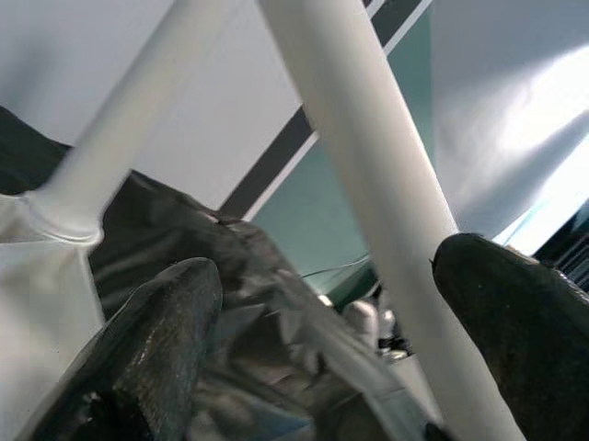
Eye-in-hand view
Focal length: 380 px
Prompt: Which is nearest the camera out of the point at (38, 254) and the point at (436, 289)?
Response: the point at (436, 289)

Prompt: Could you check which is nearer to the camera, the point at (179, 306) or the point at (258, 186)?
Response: the point at (179, 306)

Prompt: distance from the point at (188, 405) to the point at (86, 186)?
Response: approx. 10.0 in

